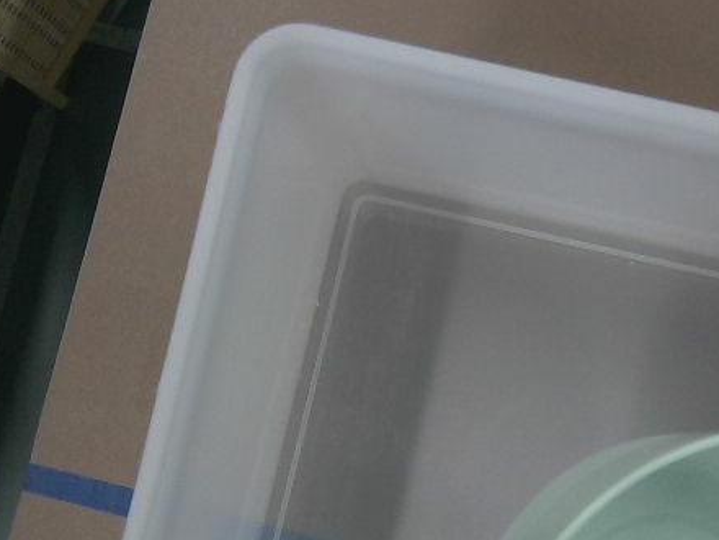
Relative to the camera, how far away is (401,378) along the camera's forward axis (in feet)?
0.867

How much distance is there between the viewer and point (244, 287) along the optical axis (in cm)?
19.9

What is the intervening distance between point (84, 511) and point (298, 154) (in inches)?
5.95

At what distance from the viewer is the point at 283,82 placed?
0.606 ft

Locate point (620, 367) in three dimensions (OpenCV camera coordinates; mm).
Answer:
(90, 34, 256)

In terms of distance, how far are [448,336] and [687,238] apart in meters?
0.089

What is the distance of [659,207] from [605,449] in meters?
0.085

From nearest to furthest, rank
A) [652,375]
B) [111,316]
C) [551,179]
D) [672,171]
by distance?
[672,171] < [551,179] < [652,375] < [111,316]

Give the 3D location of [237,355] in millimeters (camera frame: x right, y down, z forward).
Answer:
(-32, 23, 205)

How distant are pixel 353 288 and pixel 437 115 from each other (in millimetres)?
88

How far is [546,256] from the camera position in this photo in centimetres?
26.3

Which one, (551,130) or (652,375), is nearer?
(551,130)

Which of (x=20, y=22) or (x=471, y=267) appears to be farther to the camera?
(x=20, y=22)

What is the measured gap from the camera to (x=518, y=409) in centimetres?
25.8

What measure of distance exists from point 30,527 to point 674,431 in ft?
0.747

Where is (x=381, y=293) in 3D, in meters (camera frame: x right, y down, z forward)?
(0.008, 0.008, 0.268)

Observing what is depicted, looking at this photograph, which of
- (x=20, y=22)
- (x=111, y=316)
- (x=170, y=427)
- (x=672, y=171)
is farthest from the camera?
(x=20, y=22)

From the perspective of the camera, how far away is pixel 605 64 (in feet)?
0.885

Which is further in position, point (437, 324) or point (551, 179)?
point (437, 324)

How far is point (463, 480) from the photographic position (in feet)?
0.845

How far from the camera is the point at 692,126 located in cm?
16.4

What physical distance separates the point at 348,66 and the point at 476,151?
5.6cm

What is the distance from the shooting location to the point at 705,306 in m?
0.255
